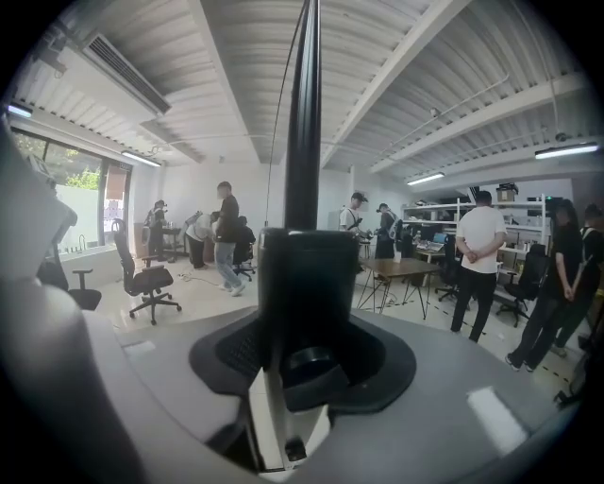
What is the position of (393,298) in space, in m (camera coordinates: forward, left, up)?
(2.005, -1.468, -1.017)

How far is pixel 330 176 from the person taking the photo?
377.7cm

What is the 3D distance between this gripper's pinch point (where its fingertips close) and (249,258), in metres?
2.631

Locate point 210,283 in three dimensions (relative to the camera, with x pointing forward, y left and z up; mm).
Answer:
(2207, 1636, -834)

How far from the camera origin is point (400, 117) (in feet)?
5.103

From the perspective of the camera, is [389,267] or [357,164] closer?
[389,267]

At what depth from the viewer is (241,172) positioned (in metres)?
3.447

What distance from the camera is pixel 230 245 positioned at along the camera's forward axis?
186.0cm

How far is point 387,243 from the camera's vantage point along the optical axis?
235.4cm

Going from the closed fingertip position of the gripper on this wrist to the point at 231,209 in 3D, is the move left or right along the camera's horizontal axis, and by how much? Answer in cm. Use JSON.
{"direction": "left", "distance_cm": 94.4}

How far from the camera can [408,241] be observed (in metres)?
2.551

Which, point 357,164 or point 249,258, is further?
point 357,164

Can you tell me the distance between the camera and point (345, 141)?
2.557 meters

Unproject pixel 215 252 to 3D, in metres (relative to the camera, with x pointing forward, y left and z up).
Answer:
(1.802, 1.222, -0.234)

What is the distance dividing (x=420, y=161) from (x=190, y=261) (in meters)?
6.262

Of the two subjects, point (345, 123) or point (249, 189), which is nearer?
point (345, 123)

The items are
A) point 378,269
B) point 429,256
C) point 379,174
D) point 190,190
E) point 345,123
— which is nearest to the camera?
point 378,269

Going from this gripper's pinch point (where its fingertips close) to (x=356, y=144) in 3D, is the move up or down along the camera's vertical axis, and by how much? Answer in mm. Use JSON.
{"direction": "up", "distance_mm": 1984}

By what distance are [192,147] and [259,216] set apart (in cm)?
245.4

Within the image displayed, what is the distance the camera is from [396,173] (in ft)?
12.126

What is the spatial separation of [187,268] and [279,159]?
11.612ft

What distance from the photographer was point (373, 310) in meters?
1.708

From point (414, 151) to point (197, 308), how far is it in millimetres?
4405

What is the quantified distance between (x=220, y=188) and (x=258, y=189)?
1.852 meters

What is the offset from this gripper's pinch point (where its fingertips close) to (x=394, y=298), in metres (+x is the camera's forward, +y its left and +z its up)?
(1.901, -1.496, -0.968)

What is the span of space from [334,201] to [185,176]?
14.172 feet

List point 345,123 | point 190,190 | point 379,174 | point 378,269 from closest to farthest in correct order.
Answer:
point 378,269, point 345,123, point 190,190, point 379,174
